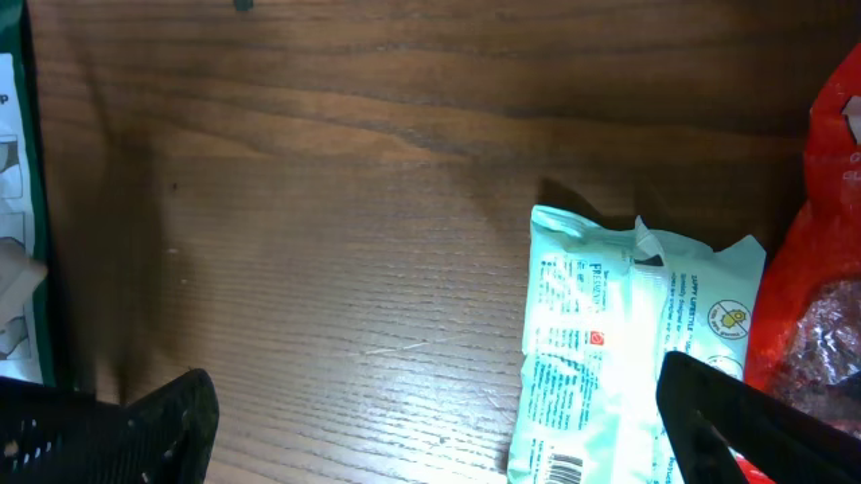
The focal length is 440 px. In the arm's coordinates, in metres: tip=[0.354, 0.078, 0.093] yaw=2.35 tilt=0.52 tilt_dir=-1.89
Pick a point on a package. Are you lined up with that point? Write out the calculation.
Package: at (805, 335)
Spot straight below the gripper: (484, 325)
Gap right in the image ≈ 0.112 m
Gap up in the image ≈ 0.005 m, ignoring height (the point only appears below the landing spot because of the viewpoint)
Image right, in the arm's axes = (cos(yaw), sin(yaw)) = (cos(2.35), sin(2.35)) = (-0.703, 0.711)
Image up, in the arm's axes = (-sin(yaw), cos(yaw)) = (-0.711, -0.703)
Move = gap right × image right + gap up × image up = 0.112 × (-0.703, 0.711) + 0.005 × (-0.711, -0.703) = (-0.082, 0.076) m
Goal = tip + move = (0.354, 0.078) + (-0.082, 0.076) = (0.272, 0.154) m
Distance to move = √((-0.082)² + 0.076²) = 0.112 m
Lined up (within 0.02 m)? 0.112 ≥ 0.02, so no
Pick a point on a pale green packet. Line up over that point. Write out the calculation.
Pale green packet: at (638, 295)
Spot straight below the gripper: (484, 325)
Gap right in the image ≈ 0.058 m
Gap up in the image ≈ 0.017 m
Image right, in the arm's axes = (cos(yaw), sin(yaw)) = (cos(2.35), sin(2.35)) = (-0.703, 0.711)
Image up, in the arm's axes = (-sin(yaw), cos(yaw)) = (-0.711, -0.703)
Move = gap right × image right + gap up × image up = 0.058 × (-0.703, 0.711) + 0.017 × (-0.711, -0.703) = (-0.053, 0.029) m
Goal = tip + move = (0.354, 0.078) + (-0.053, 0.029) = (0.301, 0.107) m
Distance to move = √((-0.053)² + 0.029²) = 0.060 m
Lined up before the move (within 0.02 m)? 0.060 ≥ 0.02, so no
